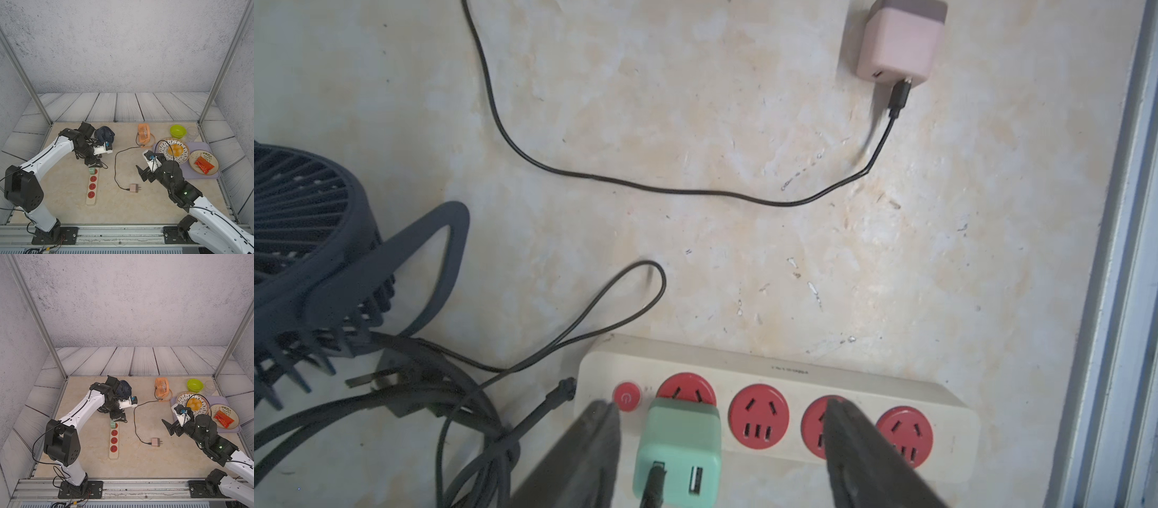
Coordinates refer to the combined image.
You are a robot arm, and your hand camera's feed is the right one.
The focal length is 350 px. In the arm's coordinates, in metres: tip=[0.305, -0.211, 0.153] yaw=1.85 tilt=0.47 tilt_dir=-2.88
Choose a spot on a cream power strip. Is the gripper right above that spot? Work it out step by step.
Cream power strip: pixel (795, 371)
Spot straight below the gripper: (707, 288)
Offset right in the picture ~ 0.057 m
Offset up in the picture ~ -0.048 m
Picture right, in the arm's axes = (cos(yaw), sin(yaw)) = (cos(1.85), sin(1.85)) = (-0.276, 0.961)
Picture up, in the arm's axes = (-sin(yaw), cos(yaw)) = (-0.961, -0.276)
Move = offset right * picture right + offset up * picture up = 0.057 * (-0.276, 0.961) + (-0.048) * (-0.961, -0.276) = (0.030, 0.068) m
Target = tip + move = (0.305, -0.211) + (0.030, 0.068) = (0.335, -0.143) m
Distance to move = sqrt(0.030**2 + 0.068**2) = 0.074 m
Lined up (within 0.02 m)? 0.074 >= 0.02, so no
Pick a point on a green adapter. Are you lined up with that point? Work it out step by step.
Green adapter: pixel (678, 450)
Spot straight below the gripper: (707, 288)
Offset right in the picture ~ -0.014 m
Offset up in the picture ~ -0.054 m
Picture right, in the arm's axes = (cos(yaw), sin(yaw)) = (cos(1.85), sin(1.85)) = (-0.276, 0.961)
Picture up, in the arm's axes = (-sin(yaw), cos(yaw)) = (-0.961, -0.276)
Move = offset right * picture right + offset up * picture up = -0.014 * (-0.276, 0.961) + (-0.054) * (-0.961, -0.276) = (0.056, 0.001) m
Target = tip + move = (0.305, -0.211) + (0.056, 0.001) = (0.361, -0.210) m
Distance to move = sqrt(0.056**2 + 0.001**2) = 0.056 m
Lined up (within 0.02 m)? 0.056 >= 0.02, so no
